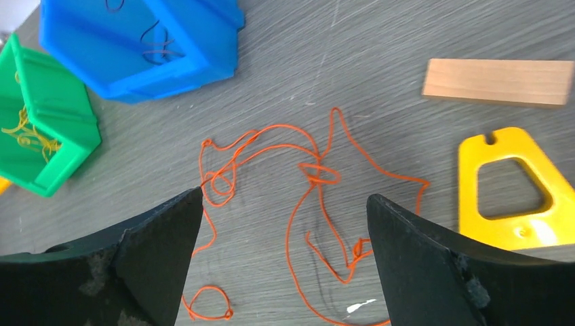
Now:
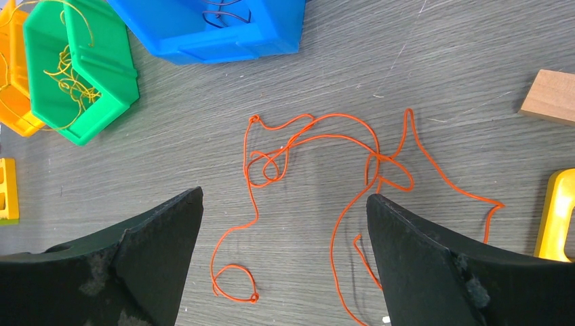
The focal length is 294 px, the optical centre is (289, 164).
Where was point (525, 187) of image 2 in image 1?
[442, 162]
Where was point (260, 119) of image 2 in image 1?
[213, 142]
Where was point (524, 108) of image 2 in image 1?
[425, 93]
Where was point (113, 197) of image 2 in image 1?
hidden
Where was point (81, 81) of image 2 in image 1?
[41, 135]
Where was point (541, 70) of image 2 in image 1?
[431, 60]
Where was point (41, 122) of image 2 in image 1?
[7, 181]
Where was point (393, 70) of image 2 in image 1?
[319, 79]
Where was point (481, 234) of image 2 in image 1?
[415, 211]
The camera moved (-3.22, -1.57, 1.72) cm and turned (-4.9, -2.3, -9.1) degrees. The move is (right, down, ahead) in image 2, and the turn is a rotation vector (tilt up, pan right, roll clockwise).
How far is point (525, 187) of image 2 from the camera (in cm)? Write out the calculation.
In image 1: (442, 162)
Lens distortion: small
Without the rotation = (442, 162) rotated by (4.9, 2.3, 9.1) degrees = (458, 162)
Parallax in x = 458 - 525 = -67 px
Pixels from centre = 458 - 289 = 169 px
Depth = (focal length * move right - pixels from centre * move ahead) / parallax = (294 * (-3.22) - 169 * 1.72) / (-67) = (-946.68 - 290.68) / (-67) = -1237.36 / (-67) = 18.5 cm
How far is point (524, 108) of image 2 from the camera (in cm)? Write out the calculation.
In image 1: (425, 93)
Lens distortion: small
Without the rotation = (425, 93) rotated by (4.9, 2.3, 9.1) degrees = (455, 89)
Parallax in x = 455 - 524 = -69 px
Pixels from centre = 455 - 289 = 166 px
Depth = (focal length * move right - pixels from centre * move ahead) / parallax = (294 * (-3.22) - 166 * 1.72) / (-69) = (-946.68 - 285.52) / (-69) = -1232.2 / (-69) = 17.9 cm
